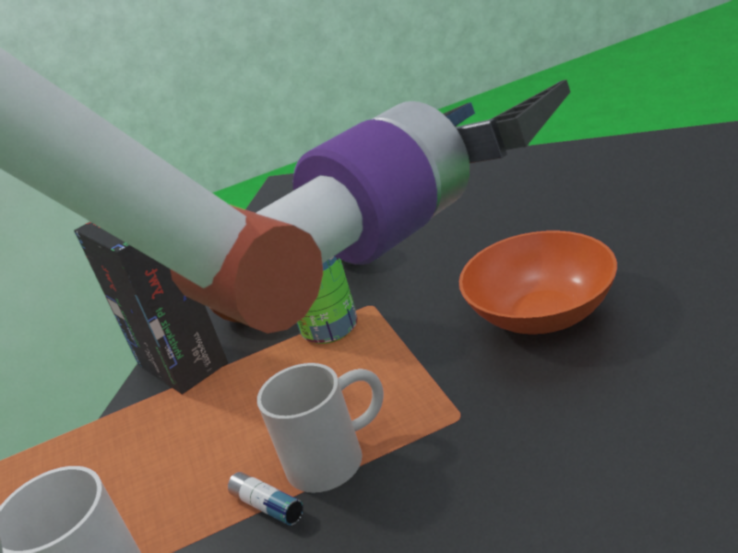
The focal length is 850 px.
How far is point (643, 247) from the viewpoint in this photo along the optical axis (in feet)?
2.952

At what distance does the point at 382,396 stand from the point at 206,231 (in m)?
0.356

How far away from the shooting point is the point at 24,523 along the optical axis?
634mm

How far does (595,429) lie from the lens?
0.694 metres

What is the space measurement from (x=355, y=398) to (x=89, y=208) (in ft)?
1.497

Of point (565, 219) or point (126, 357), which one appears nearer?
point (565, 219)

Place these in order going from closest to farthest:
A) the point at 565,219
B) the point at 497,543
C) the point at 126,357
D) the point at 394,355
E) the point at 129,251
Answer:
the point at 497,543 → the point at 129,251 → the point at 394,355 → the point at 565,219 → the point at 126,357

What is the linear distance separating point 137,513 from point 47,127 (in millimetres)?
472

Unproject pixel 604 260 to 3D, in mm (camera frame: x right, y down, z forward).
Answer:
(229, -16, 830)

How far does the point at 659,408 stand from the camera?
0.697m

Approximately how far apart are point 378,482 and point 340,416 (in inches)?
2.57

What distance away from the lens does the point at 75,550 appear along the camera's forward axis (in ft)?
1.909

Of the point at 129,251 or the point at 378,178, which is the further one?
the point at 129,251

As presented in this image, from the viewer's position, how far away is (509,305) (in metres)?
0.861

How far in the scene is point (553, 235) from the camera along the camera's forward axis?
87.6 centimetres

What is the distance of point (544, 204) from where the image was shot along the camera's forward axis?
1.027 metres

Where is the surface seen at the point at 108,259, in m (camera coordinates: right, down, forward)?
(-0.249, -0.016, 0.814)

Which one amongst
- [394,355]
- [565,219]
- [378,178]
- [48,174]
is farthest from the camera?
[565,219]

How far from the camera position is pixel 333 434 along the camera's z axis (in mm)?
687

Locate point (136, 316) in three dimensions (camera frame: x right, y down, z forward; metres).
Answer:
(-0.231, 0.040, 0.846)

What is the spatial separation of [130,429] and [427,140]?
0.493 m

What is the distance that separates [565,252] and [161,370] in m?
0.433
